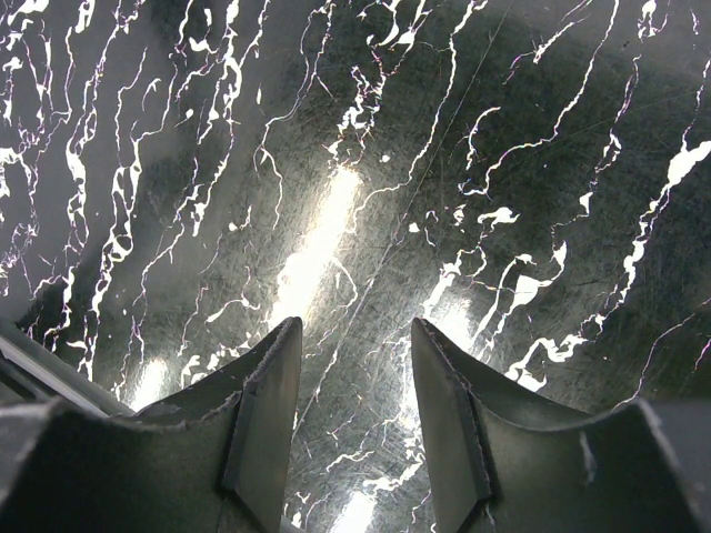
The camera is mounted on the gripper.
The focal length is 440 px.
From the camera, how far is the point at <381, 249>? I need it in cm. 29.3 centimeters
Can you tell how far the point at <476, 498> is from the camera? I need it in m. 0.069 meters
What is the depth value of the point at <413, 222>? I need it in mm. 284 millimeters
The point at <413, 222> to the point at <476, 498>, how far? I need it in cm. 22.6 centimeters
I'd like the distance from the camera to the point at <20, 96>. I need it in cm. 36.8 centimeters
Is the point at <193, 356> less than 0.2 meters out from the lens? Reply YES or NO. NO
